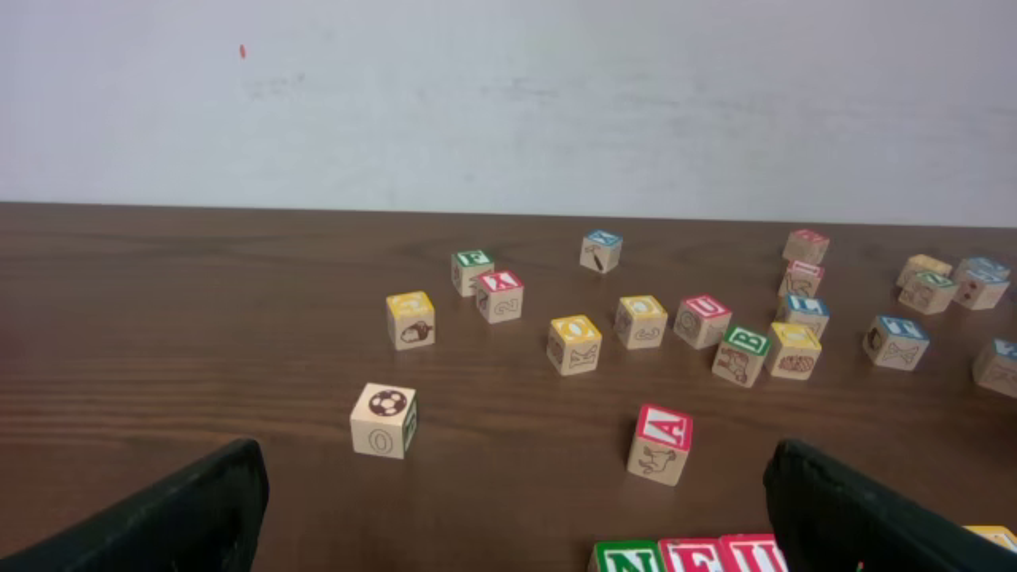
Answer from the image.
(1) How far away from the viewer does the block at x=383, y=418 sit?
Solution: That's 28.6 cm.
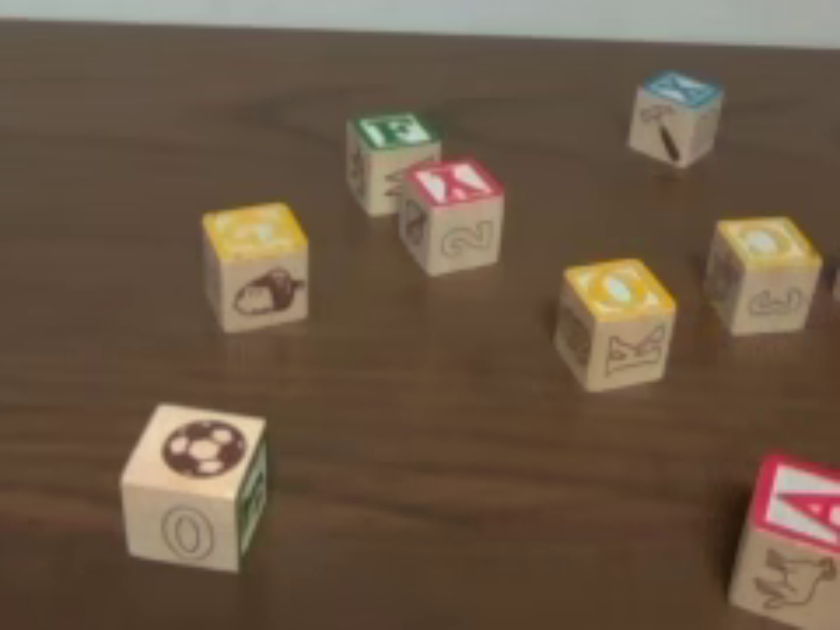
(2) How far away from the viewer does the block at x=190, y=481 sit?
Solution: That's 28.7 cm.
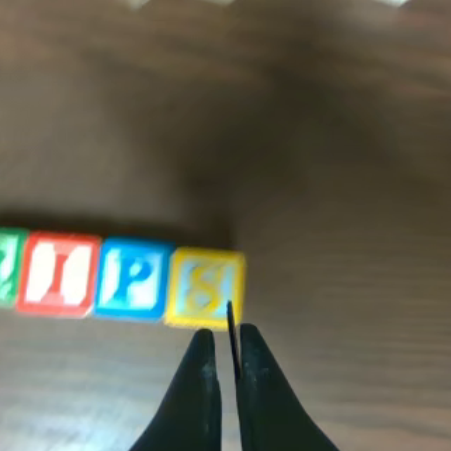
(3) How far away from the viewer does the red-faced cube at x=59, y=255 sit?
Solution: That's 18.7 cm.
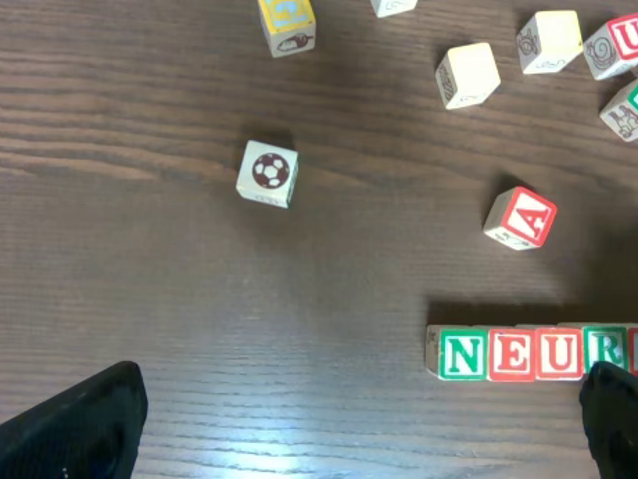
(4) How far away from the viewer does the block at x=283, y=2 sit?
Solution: That's 27.8 cm.
